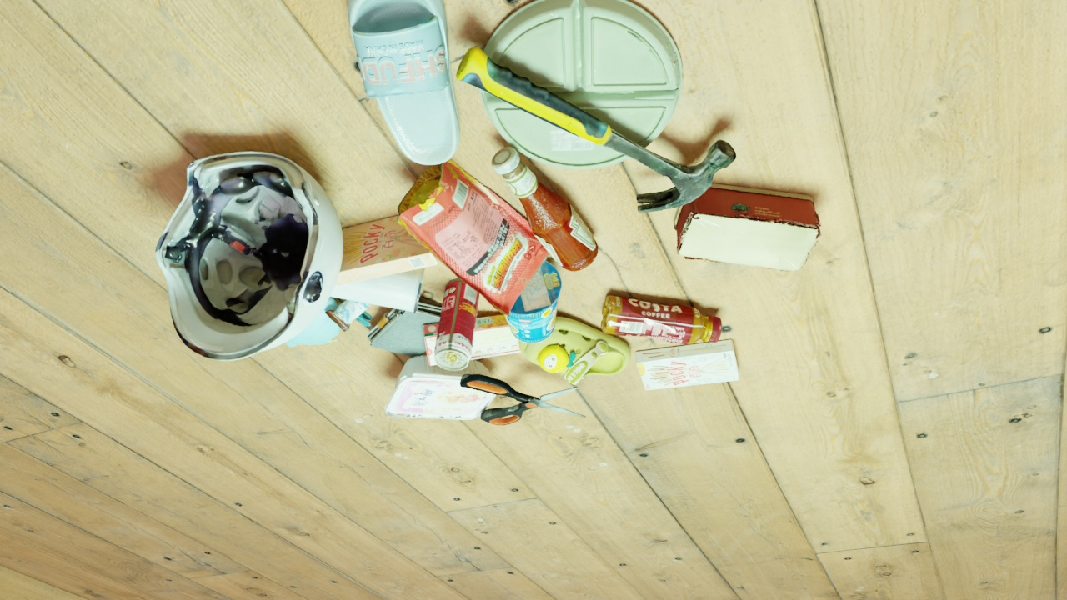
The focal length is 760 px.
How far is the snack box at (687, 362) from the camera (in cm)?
125.1
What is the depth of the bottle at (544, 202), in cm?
97.7
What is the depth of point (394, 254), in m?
1.02
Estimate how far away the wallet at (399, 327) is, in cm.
121.2
